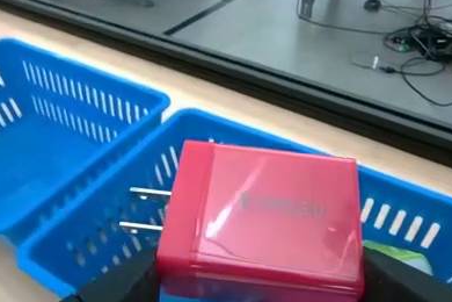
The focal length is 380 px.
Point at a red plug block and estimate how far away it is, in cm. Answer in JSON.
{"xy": [259, 249], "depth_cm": 9.5}
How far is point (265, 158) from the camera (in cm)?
11.1
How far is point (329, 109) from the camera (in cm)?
28.0
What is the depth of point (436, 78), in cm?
200.7
